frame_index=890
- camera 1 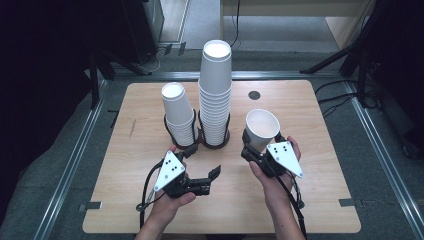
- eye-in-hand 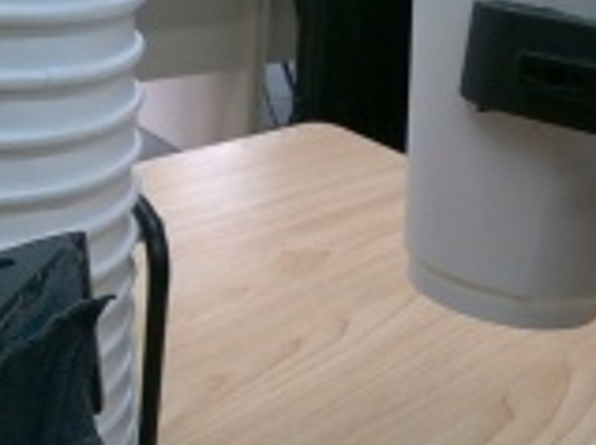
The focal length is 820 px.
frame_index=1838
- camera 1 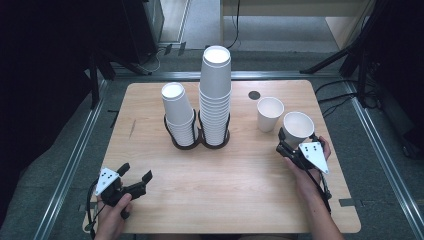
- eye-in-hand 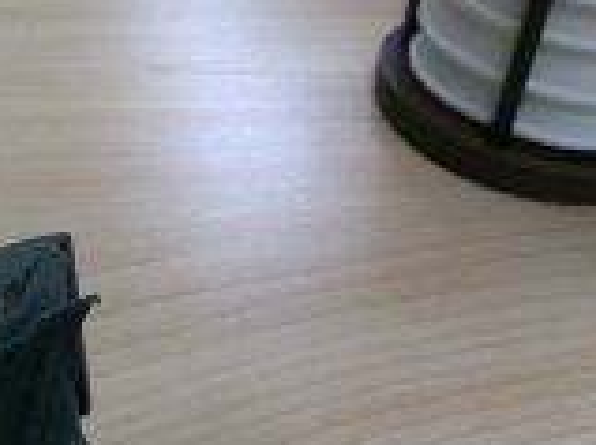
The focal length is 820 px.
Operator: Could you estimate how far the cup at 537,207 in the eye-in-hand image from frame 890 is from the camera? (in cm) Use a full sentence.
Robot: Along the camera's viewing axis, the cup at 537,207 in the eye-in-hand image from frame 890 is 19.9 centimetres out.
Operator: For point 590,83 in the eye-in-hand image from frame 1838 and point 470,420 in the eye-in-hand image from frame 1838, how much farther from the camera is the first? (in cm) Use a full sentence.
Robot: Seen from the camera, point 590,83 in the eye-in-hand image from frame 1838 lies further off than point 470,420 in the eye-in-hand image from frame 1838 by about 5.3 centimetres.
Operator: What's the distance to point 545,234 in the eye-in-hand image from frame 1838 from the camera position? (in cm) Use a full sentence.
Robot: The camera is separated from point 545,234 in the eye-in-hand image from frame 1838 by 23.0 centimetres.
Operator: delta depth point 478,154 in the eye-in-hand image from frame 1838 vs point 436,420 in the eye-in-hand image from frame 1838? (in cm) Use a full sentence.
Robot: Relative to the camera, point 478,154 in the eye-in-hand image from frame 1838 is deeper than point 436,420 in the eye-in-hand image from frame 1838 by 6.7 centimetres.
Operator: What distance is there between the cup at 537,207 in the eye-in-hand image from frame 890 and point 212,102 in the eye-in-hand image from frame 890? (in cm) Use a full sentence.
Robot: The segment joining the cup at 537,207 in the eye-in-hand image from frame 890 and point 212,102 in the eye-in-hand image from frame 890 has a length of 214.5 centimetres.
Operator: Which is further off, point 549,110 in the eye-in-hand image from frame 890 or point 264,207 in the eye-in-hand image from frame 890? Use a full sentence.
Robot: Of point 549,110 in the eye-in-hand image from frame 890 and point 264,207 in the eye-in-hand image from frame 890, the camera is farther from point 264,207 in the eye-in-hand image from frame 890.
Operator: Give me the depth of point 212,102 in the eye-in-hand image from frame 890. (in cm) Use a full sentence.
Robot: Point 212,102 in the eye-in-hand image from frame 890 is at a depth of 229.9 centimetres.
